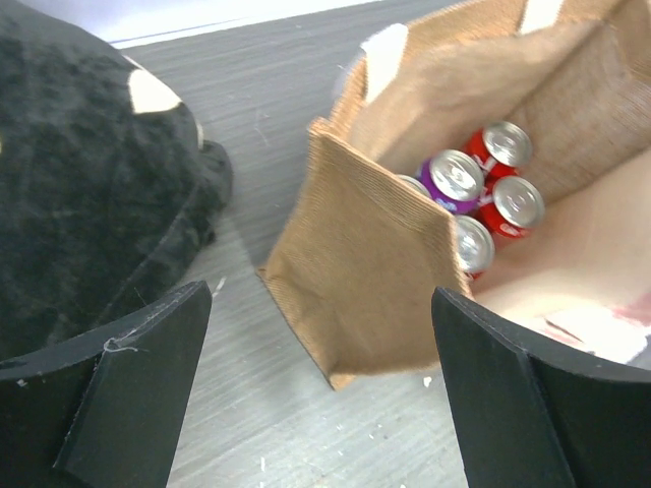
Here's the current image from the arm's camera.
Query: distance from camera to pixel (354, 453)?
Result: That's 15.1 inches.
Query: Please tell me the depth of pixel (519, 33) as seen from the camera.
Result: Estimated at 11.9 inches.
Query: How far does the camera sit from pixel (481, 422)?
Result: Somewhere near 4.1 inches.
